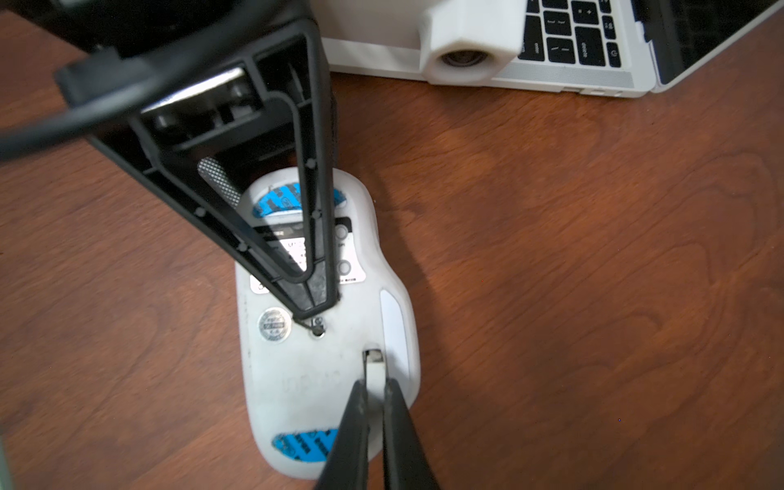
1. What left-right and up-down translation of the end effector aligns it with the white oval mouse @ <305, 381>, leaving depth alone, in centimetres? A rough figure will do.
3 centimeters left / 0 centimeters up
2. In the gripper's frame, what is the left/right and up/down move toward the small white plastic receiver @ <373, 368>, in centimetres? A rough figure will do.
0 centimeters left / 1 centimeter up
3. Need depth of the white oval mouse @ <305, 381> from the camera. Report lengths in centimetres. A rough figure will do.
around 10 centimeters
